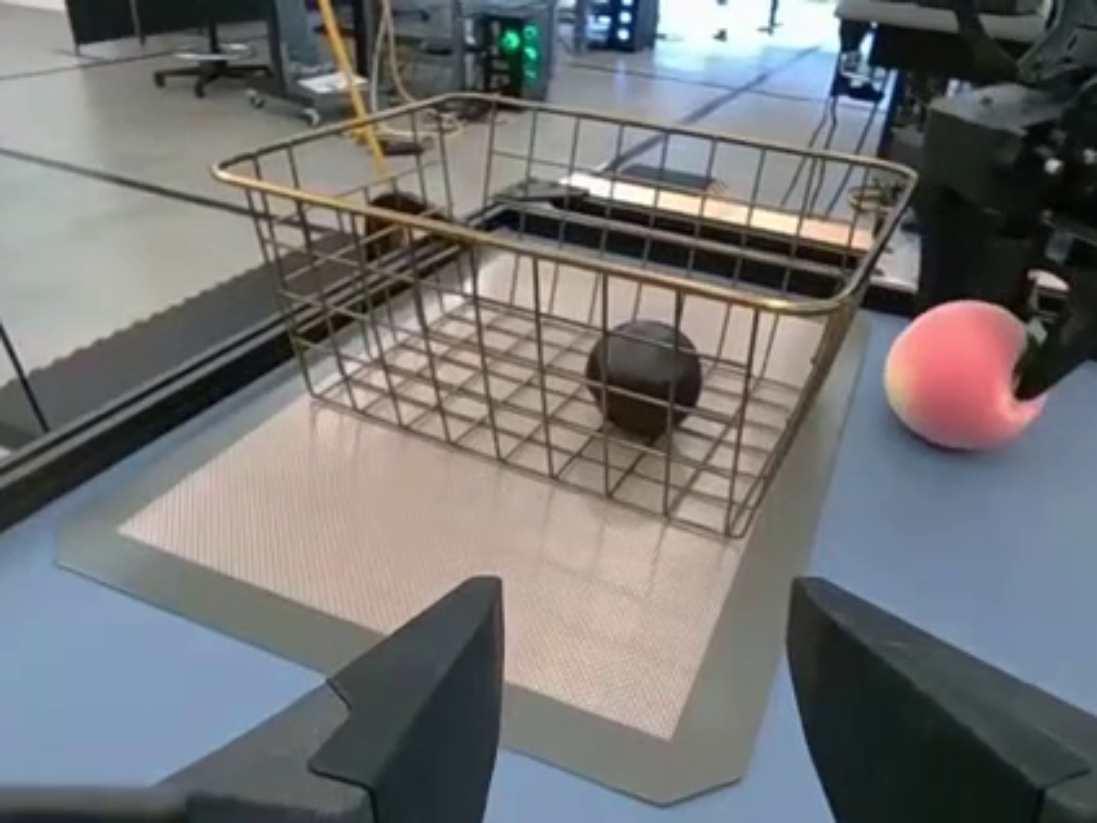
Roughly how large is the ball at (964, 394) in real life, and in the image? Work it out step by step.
True span ≈ 7.6 cm
Opposite edges: (940, 307), (980, 449)
Span in the image = √((980 - 940)² + (449 - 307)²) = 148 px
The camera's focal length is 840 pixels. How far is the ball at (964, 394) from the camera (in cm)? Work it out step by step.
Distance from the camera = focal length × true span / span in the image = 840 × 7.6 / 148 = 43.1 cm
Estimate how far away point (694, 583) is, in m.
0.35
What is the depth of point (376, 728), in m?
0.07
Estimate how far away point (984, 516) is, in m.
0.40
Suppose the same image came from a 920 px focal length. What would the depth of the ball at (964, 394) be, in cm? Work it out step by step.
Distance from the camera = focal length × true span / span in the image = 920 × 7.6 / 148 = 47.2 cm
